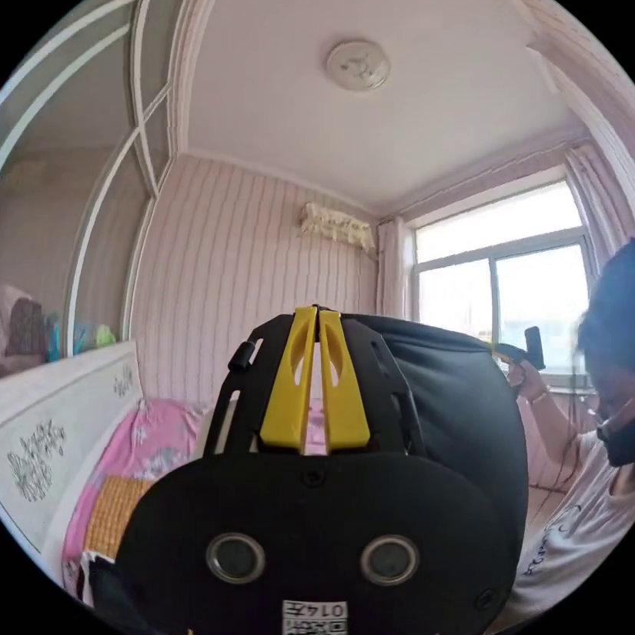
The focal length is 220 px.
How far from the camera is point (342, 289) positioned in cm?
268.5

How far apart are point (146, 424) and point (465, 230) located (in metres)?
3.809

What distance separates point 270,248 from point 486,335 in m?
2.604

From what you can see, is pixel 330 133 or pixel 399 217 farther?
pixel 399 217

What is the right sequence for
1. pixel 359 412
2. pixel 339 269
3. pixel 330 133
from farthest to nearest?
pixel 339 269
pixel 330 133
pixel 359 412

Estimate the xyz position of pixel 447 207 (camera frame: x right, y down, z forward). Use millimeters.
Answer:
(1547, -1293, 2090)

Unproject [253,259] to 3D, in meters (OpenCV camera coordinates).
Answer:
(-0.672, -0.599, 2.164)

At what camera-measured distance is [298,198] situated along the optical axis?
2.320 meters

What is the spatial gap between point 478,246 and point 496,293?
0.609 m

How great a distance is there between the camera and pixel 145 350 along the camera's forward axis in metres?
1.739

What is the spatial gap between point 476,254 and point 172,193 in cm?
340.3

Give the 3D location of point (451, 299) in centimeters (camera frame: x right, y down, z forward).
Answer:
(167.2, -21.7, 239.5)

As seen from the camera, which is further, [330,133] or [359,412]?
[330,133]

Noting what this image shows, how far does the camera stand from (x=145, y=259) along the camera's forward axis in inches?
65.34

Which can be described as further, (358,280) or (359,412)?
(358,280)

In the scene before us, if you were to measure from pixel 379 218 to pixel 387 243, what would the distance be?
450 mm

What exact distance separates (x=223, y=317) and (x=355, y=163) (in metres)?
2.133

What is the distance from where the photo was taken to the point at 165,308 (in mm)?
1805

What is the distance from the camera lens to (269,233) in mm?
2210

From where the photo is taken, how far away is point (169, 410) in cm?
157.3

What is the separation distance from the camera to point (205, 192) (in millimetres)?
1845

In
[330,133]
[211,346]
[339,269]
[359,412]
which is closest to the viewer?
[359,412]

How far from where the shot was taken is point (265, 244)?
2200mm
